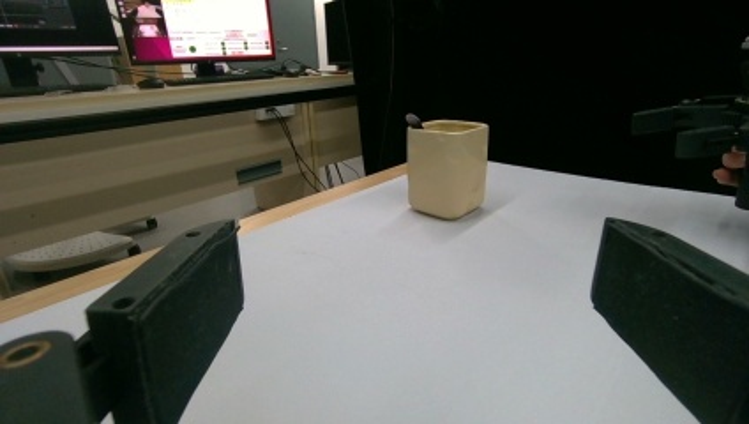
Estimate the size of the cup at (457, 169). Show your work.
Actual span ≈ 9.9 cm
Endpoints: (407, 169), (486, 169)
Apparent span = 486 - 407 = 79 px
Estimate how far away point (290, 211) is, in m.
0.558
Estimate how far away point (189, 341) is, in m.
0.074
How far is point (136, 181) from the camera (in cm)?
129.2
